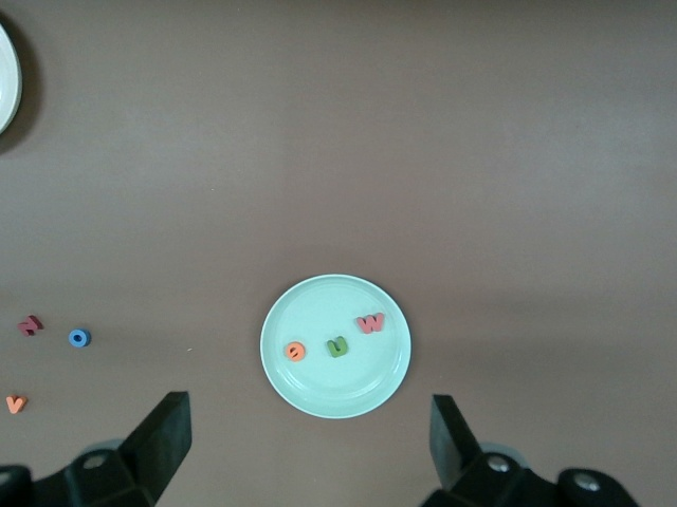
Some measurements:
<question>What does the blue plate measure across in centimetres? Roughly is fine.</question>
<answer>about 20 cm</answer>
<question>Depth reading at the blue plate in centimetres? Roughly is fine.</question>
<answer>about 56 cm</answer>
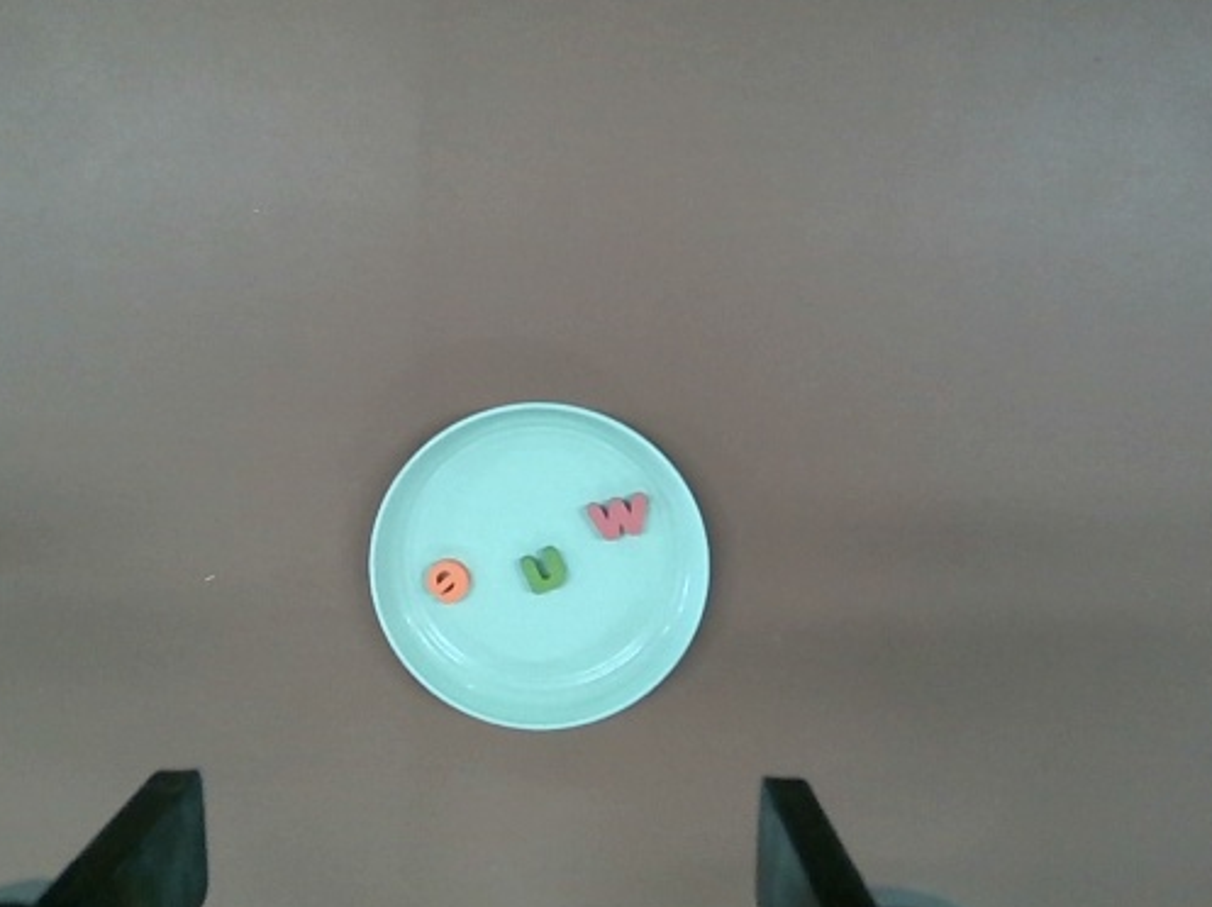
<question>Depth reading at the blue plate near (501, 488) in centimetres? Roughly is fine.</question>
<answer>about 56 cm</answer>
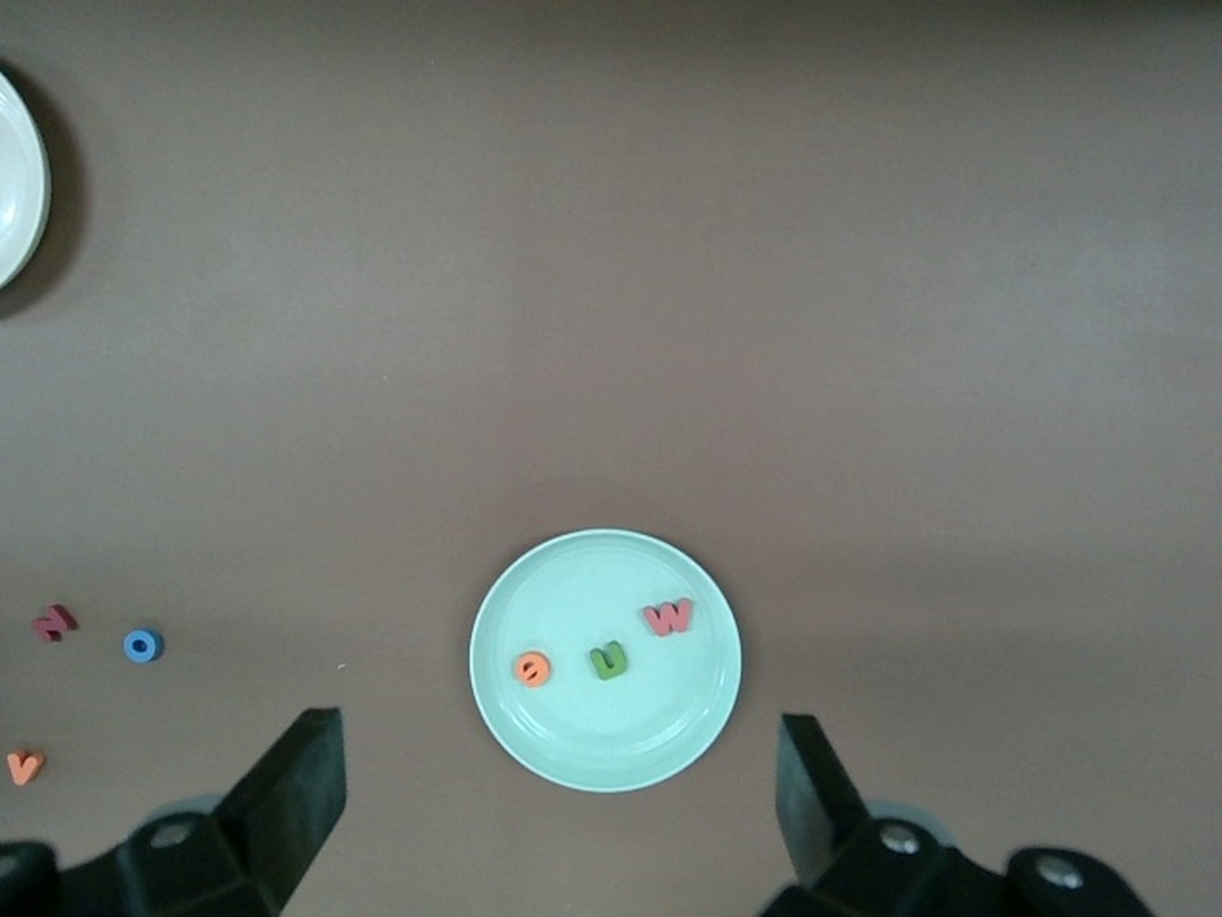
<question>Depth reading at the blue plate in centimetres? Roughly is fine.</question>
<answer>about 56 cm</answer>
